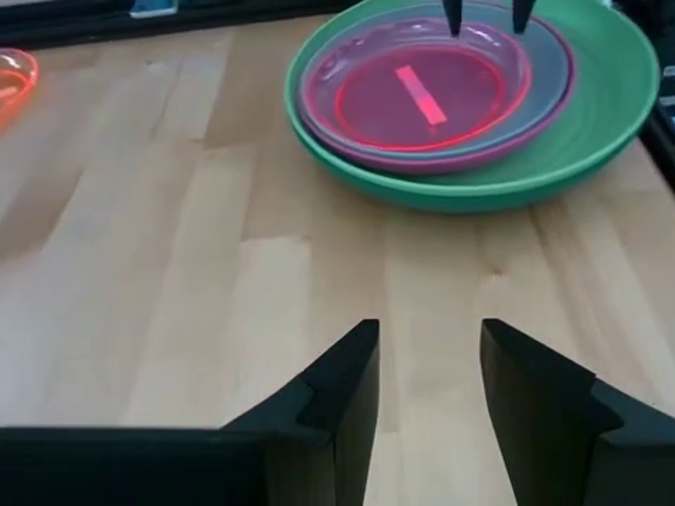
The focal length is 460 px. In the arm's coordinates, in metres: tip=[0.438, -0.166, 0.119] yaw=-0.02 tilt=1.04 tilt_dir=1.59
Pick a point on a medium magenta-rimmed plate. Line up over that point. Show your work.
Medium magenta-rimmed plate: pixel (544, 101)
Spot straight below the gripper: (429, 476)
Gap right in the picture ≈ 0.084 m
Gap up in the picture ≈ 0.205 m
Picture right, in the arm's axes = (cos(yaw), sin(yaw)) = (cos(-0.02), sin(-0.02)) = (1.000, -0.020)
Picture up, in the arm's axes = (-sin(yaw), cos(yaw)) = (0.020, 1.000)
Move = gap right × picture right + gap up × picture up = 0.084 × (1.000, -0.020) + 0.205 × (0.020, 1.000) = (0.088, 0.203) m
New position = tip + move = (0.438, -0.166) + (0.088, 0.203) = (0.526, 0.037) m
Length of the move = √(0.088² + 0.203²) = 0.221 m
Already lined up (within 0.02 m)? 0.221 ≥ 0.02, so no
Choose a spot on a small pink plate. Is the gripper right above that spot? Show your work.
Small pink plate: pixel (418, 90)
Spot straight below the gripper: (429, 476)
Gap right in the picture ≈ 0.005 m (measured parallel to the ground, though from here the point appears left of the landing spot)
Gap up in the picture ≈ 0.243 m
Picture right, in the arm's axes = (cos(yaw), sin(yaw)) = (cos(-0.02), sin(-0.02)) = (1.000, -0.020)
Picture up, in the arm's axes = (-sin(yaw), cos(yaw)) = (0.020, 1.000)
Move = gap right × picture right + gap up × picture up = 0.005 × (1.000, -0.020) + 0.243 × (0.020, 1.000) = (0.010, 0.243) m
New position = tip + move = (0.438, -0.166) + (0.010, 0.243) = (0.448, 0.077) m
Length of the move = √(0.010² + 0.243²) = 0.243 m
Lined up (within 0.02 m)? 0.243 ≥ 0.02, so no
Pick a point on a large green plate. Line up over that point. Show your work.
Large green plate: pixel (594, 128)
Spot straight below the gripper: (429, 476)
Gap right in the picture ≈ 0.115 m
Gap up in the picture ≈ 0.194 m
Picture right, in the arm's axes = (cos(yaw), sin(yaw)) = (cos(-0.02), sin(-0.02)) = (1.000, -0.020)
Picture up, in the arm's axes = (-sin(yaw), cos(yaw)) = (0.020, 1.000)
Move = gap right × picture right + gap up × picture up = 0.115 × (1.000, -0.020) + 0.194 × (0.020, 1.000) = (0.119, 0.192) m
New position = tip + move = (0.438, -0.166) + (0.119, 0.192) = (0.557, 0.026) m
Length of the move = √(0.119² + 0.192²) = 0.226 m
Already lined up (within 0.02 m)? 0.226 ≥ 0.02, so no
